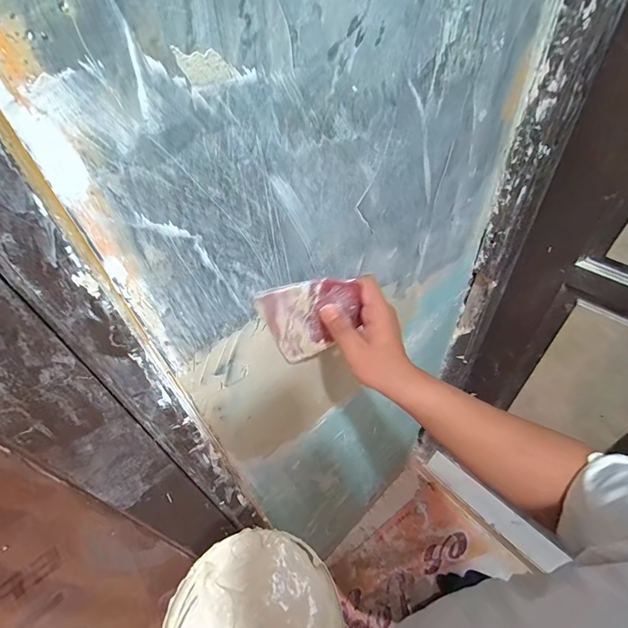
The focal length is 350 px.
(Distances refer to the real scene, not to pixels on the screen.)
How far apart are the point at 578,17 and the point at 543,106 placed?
0.093 meters

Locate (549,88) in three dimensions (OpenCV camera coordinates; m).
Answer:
(0.301, -0.289, 0.452)

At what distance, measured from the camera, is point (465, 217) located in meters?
0.557

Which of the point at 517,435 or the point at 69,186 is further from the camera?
the point at 517,435

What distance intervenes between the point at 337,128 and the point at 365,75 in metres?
0.045

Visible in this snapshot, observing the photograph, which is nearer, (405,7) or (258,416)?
(405,7)

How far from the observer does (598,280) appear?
63.3cm

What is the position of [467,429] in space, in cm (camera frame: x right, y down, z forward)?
(16.8, 12.7, 38.8)

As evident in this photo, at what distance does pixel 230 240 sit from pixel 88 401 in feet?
0.561

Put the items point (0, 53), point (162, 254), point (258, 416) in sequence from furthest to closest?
point (258, 416) → point (162, 254) → point (0, 53)

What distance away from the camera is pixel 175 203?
23.7cm

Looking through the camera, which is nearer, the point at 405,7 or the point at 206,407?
the point at 405,7

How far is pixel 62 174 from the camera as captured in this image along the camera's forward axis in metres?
0.188

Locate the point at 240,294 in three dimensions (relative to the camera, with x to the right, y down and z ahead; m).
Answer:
(-0.067, -0.018, 0.320)

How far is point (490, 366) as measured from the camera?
942mm

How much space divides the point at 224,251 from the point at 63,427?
187 millimetres

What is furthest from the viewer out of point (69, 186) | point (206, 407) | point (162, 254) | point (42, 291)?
point (206, 407)

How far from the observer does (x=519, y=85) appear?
46.0cm

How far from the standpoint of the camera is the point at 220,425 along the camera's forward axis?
399 mm

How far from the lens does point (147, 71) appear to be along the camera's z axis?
18.9 centimetres

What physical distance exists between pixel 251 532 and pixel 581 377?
0.787 m

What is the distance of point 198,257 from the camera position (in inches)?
10.63

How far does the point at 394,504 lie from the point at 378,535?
0.128m
